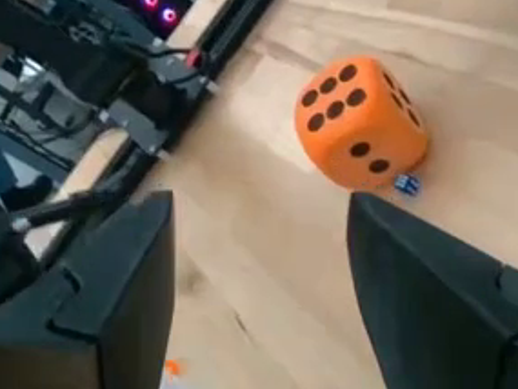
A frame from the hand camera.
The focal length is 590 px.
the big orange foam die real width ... 8.9 cm
